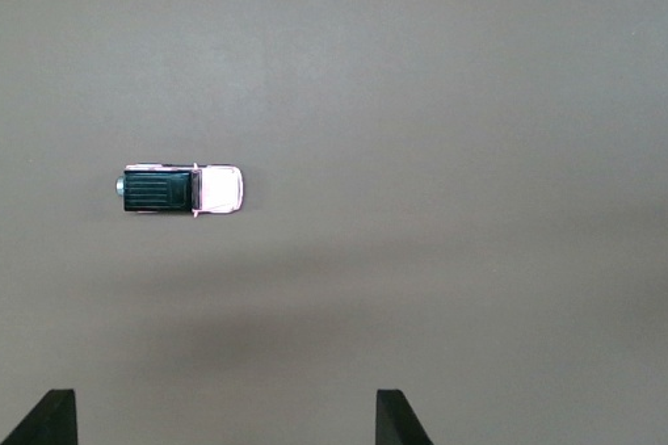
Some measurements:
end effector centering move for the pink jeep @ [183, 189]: 7.0 centimeters to the left, then 4.6 centimeters up.
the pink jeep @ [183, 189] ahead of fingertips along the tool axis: 37.1 centimeters.
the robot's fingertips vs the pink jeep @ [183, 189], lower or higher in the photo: Lower.
